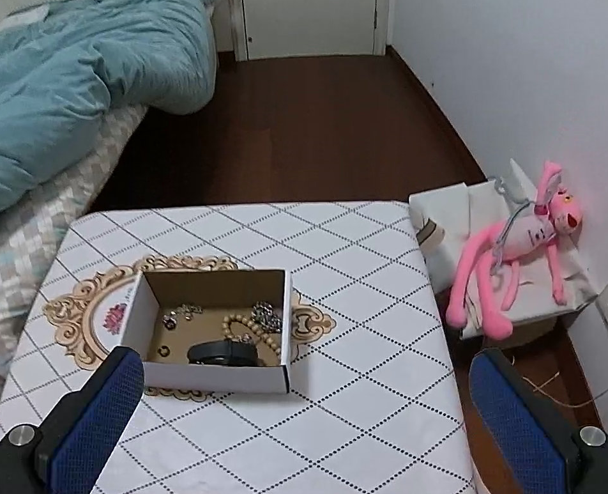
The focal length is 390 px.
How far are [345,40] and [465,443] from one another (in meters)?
2.294

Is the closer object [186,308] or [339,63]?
[186,308]

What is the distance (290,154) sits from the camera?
4.834 feet

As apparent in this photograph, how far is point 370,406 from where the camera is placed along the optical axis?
0.391m

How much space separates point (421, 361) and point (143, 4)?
1.650 metres

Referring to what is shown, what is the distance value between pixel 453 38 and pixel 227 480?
153.5 cm

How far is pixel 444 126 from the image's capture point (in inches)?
60.27

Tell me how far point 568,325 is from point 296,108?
1415mm

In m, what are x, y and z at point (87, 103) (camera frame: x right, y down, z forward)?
(-0.430, -0.283, 0.662)

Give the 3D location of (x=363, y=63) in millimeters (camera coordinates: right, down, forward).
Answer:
(351, -1075, 2125)

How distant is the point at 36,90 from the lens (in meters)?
0.609

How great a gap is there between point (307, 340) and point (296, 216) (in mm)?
211

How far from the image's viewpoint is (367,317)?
46.9 cm

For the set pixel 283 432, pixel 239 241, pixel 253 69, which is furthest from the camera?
pixel 253 69

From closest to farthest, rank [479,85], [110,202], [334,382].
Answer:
[334,382]
[479,85]
[110,202]

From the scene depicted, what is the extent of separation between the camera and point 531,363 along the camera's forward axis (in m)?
0.834

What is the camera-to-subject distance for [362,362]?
0.428 metres

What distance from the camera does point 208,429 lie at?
1.231 ft

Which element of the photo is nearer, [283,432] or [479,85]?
[283,432]

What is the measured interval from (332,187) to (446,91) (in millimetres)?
671

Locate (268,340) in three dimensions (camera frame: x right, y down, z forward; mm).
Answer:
(-40, 106, 440)

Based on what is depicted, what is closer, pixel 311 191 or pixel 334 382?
pixel 334 382

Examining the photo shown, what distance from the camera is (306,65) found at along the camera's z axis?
2.111 metres
